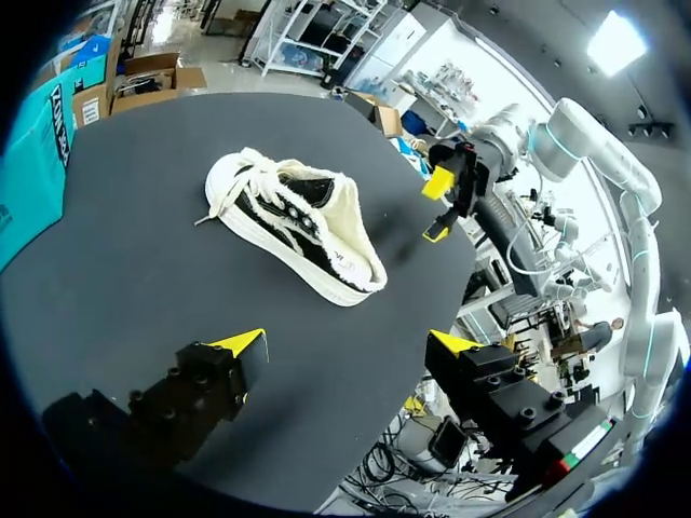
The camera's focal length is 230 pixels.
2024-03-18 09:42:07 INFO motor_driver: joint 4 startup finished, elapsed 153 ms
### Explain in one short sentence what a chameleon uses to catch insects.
A chameleon catches insects with its long, sticky tongue.

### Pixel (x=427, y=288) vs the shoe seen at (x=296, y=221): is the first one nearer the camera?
No.

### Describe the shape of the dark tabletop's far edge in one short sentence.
The far edge of the tabletop is curved and rounded.

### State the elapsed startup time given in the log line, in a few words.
153 ms

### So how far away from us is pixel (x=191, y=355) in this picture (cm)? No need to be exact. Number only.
6

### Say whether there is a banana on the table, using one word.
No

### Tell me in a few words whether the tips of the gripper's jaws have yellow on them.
Yes, they have yellow tips.

